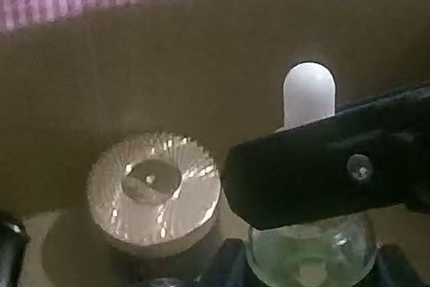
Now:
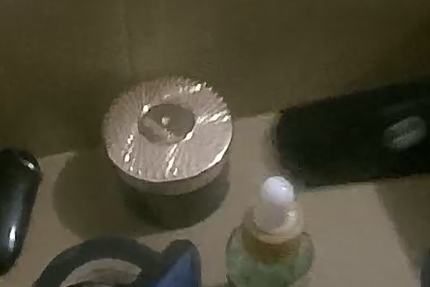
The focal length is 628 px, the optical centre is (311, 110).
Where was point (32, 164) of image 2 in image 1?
[18, 227]
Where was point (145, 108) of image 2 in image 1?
[128, 167]
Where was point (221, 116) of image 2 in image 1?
[208, 172]
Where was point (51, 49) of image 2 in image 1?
[30, 109]
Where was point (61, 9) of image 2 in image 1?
[36, 68]
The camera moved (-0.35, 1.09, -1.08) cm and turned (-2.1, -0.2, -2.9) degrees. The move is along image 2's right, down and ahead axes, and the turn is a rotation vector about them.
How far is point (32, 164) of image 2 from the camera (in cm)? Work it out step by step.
Match in image 1: (18, 227)
Lens distortion: too large to triangulate
Depth by eye ~ 27.3 cm
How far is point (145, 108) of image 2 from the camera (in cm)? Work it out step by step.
Match in image 1: (128, 167)
Lens distortion: too large to triangulate
Depth by eye ~ 26.0 cm
